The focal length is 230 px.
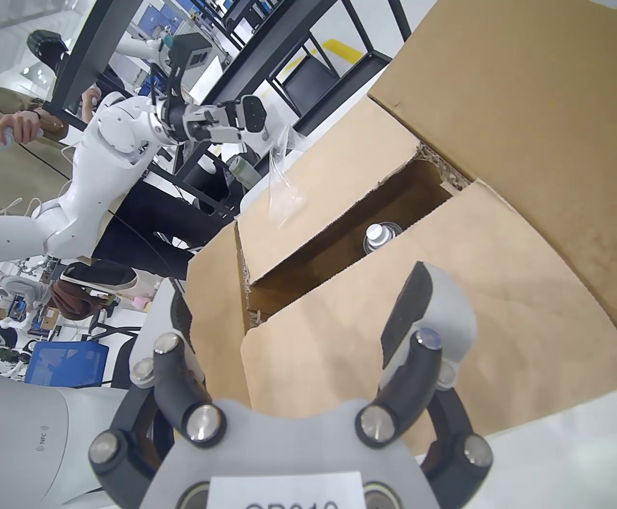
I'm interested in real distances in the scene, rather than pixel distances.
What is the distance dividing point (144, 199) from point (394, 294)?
90.4cm

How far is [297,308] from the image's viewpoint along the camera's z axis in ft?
0.629

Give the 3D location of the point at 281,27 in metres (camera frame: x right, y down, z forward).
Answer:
(-0.061, -0.637, 0.630)

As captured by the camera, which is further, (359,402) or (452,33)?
(452,33)

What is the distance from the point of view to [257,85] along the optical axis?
1.942ft

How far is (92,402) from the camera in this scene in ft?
1.300

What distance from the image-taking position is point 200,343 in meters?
0.270

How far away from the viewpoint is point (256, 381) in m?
0.197

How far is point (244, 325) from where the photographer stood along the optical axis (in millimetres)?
246

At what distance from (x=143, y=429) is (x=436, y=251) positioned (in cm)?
16.1

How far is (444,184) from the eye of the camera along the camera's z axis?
0.174 m

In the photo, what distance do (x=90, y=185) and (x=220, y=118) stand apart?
0.915 feet

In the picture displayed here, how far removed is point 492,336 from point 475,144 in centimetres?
12.5

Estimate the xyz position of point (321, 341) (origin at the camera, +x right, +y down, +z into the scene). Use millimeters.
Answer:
(13, 67, 171)

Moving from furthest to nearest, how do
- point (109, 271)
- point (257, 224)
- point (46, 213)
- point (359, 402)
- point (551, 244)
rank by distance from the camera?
point (109, 271), point (46, 213), point (257, 224), point (551, 244), point (359, 402)

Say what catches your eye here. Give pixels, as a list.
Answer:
- blue plastic crate (72,359)

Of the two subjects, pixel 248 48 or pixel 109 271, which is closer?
pixel 248 48

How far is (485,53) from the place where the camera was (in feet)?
0.510
